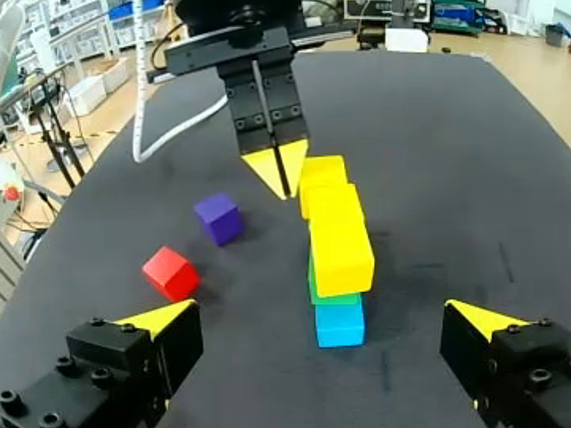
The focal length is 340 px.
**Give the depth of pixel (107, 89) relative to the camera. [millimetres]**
2652 mm

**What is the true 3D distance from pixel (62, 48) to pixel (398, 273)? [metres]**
4.838 m

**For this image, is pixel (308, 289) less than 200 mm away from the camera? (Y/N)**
N

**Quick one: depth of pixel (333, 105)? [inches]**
18.0 in

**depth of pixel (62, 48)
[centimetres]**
329.5 cm

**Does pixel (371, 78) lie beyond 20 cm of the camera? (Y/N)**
Y

